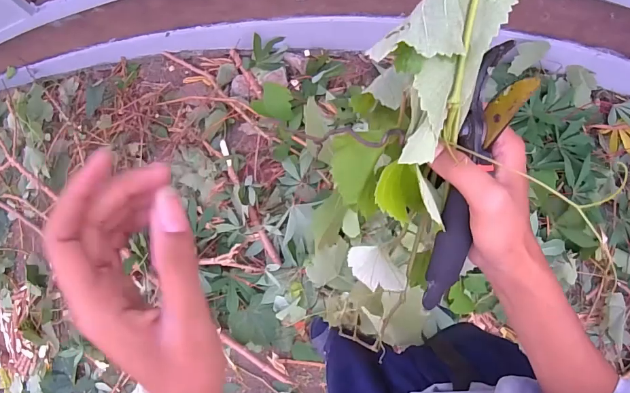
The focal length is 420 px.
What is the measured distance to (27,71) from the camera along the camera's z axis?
71.17 inches

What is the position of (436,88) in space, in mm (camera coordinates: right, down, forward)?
(67, -64, 229)

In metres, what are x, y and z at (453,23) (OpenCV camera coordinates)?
(0.071, -0.099, 0.208)

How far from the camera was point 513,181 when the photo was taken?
25.2 centimetres

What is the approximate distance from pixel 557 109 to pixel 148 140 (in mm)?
1593

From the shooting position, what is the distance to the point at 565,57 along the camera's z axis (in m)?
1.21

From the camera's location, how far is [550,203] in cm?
118.1

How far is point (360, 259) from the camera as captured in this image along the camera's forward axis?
0.35 metres

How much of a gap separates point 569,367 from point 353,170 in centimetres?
23.7

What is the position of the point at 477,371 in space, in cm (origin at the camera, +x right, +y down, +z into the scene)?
(17.7, 19.1, 40.6)

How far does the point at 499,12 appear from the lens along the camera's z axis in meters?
0.21

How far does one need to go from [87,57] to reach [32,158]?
0.56 m

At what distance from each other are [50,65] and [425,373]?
223.0cm

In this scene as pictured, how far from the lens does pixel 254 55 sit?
1569 millimetres

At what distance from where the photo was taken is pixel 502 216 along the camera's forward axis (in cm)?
24.2

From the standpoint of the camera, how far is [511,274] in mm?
264
